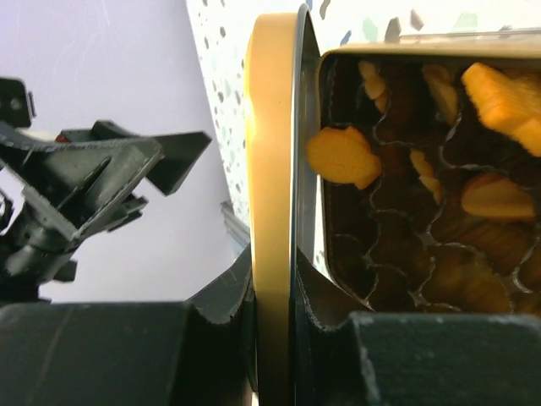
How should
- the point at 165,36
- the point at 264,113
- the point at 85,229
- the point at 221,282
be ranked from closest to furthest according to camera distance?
the point at 264,113, the point at 221,282, the point at 85,229, the point at 165,36

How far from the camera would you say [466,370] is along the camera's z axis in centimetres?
3.0

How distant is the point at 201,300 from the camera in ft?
0.266

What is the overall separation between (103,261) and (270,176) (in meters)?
0.670

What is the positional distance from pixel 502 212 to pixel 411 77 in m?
0.081

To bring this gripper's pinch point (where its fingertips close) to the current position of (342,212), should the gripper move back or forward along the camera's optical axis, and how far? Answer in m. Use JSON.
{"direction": "forward", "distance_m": 0.091}

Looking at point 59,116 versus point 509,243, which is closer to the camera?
point 509,243

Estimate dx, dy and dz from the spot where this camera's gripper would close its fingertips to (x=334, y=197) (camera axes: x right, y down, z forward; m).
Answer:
(0.041, -0.025, 0.085)

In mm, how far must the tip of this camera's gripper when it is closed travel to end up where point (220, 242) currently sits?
632

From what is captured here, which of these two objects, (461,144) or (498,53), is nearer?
(498,53)

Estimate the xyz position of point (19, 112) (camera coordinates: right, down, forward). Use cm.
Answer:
(-21.9, -8.1, 27.8)

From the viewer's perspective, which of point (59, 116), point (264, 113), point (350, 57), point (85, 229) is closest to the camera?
point (264, 113)

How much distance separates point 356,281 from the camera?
251 mm

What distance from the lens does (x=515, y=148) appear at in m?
0.137

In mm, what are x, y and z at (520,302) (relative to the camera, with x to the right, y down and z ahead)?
(123, 47, 166)

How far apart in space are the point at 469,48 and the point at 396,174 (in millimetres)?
88

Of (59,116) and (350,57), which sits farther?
(59,116)

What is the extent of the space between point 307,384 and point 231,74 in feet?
1.519

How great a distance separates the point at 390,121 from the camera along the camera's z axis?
7.30 inches

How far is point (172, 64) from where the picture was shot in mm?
597

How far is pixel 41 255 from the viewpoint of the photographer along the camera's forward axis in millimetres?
289

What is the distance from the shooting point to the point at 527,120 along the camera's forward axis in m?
0.108

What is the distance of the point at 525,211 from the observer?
0.143m

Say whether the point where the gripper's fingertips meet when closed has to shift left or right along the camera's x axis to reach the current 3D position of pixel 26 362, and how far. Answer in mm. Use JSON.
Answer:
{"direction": "left", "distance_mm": 22}

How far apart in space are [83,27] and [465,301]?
62.6cm

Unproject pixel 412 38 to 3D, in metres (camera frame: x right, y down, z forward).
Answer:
(0.083, -0.105, 0.204)

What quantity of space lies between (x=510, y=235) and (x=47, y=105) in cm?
62.9
